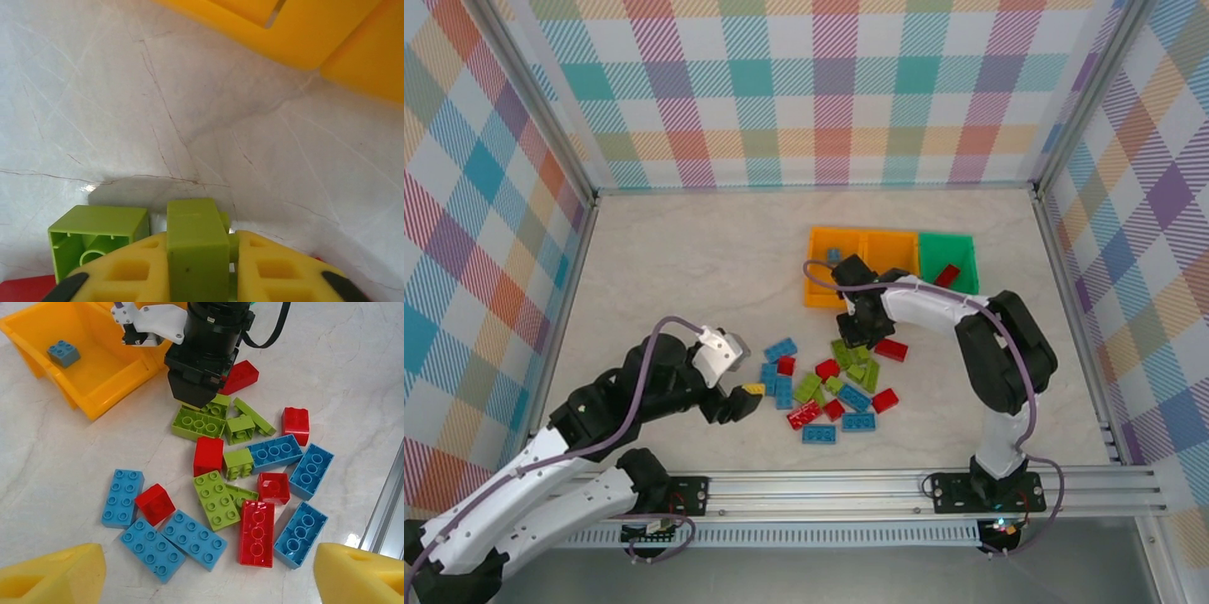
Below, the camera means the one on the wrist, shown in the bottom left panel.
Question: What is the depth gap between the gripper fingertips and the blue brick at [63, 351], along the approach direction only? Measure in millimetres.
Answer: 370 millimetres.

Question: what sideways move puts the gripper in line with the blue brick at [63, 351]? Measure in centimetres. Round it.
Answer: Left by 21 centimetres.

